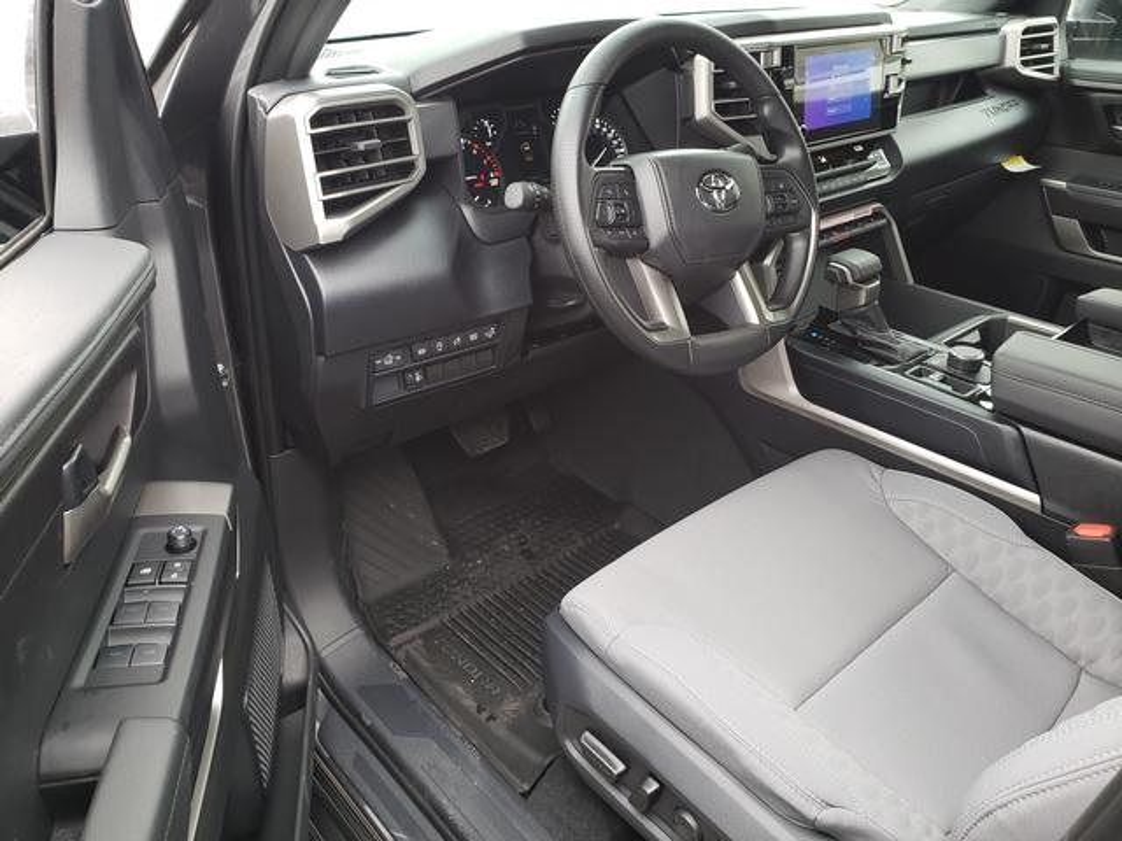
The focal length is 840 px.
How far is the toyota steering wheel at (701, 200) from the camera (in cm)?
93.2
